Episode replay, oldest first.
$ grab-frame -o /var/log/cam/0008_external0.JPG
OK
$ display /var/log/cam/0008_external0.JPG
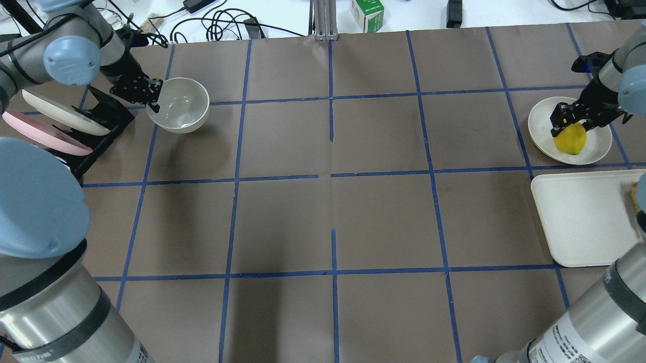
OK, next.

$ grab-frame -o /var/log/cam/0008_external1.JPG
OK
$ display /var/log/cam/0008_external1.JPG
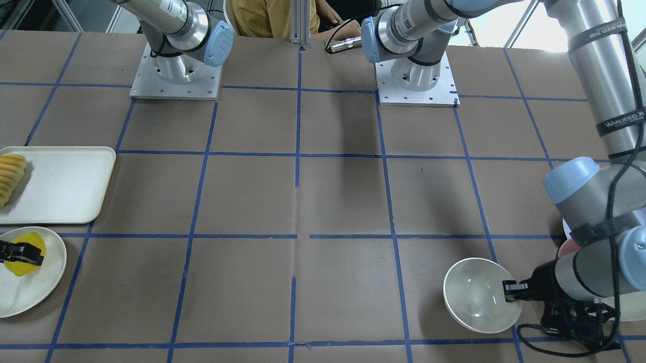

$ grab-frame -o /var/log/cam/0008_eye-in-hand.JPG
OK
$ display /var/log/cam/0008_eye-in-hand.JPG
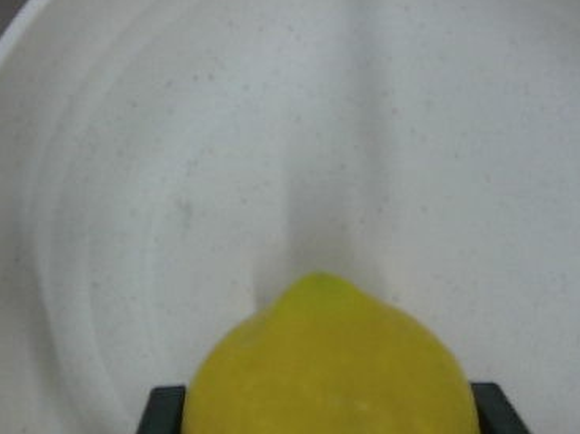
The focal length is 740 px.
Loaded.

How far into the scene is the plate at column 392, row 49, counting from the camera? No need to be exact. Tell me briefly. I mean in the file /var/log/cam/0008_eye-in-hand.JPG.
Around 0.16 meters.
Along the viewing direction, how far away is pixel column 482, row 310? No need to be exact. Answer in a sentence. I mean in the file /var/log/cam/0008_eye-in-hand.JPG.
The depth is 0.18 meters.
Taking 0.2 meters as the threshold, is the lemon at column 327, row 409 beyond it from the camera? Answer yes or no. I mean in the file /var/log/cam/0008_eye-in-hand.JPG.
No.
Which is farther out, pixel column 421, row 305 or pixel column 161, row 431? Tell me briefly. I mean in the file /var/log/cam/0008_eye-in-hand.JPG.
Pixel column 421, row 305, I'd say.
